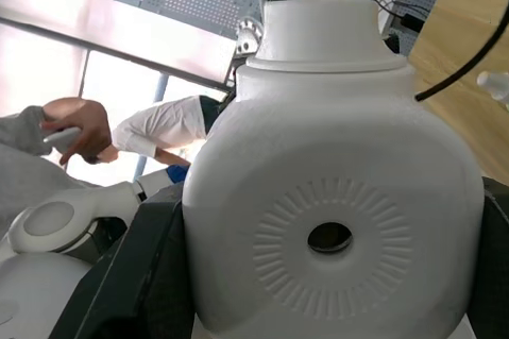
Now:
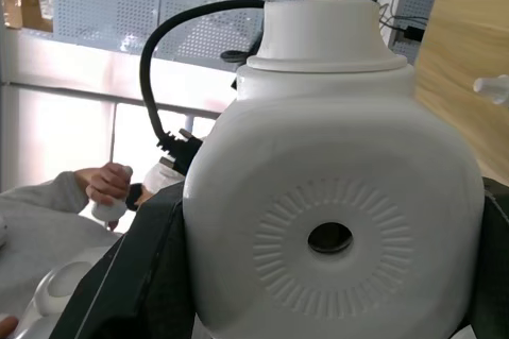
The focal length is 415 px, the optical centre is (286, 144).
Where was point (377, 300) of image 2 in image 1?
moved
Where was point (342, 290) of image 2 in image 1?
moved
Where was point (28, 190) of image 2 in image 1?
out of view
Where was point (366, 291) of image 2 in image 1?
moved
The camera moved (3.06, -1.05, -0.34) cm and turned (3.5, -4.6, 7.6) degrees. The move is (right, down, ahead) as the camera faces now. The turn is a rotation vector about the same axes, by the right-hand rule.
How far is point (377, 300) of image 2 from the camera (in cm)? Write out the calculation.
In image 1: it moved, so can't triangulate
Estimated depth ≈ 8.0 cm
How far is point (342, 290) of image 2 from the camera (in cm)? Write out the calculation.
In image 1: it moved, so can't triangulate
Estimated depth ≈ 8.0 cm
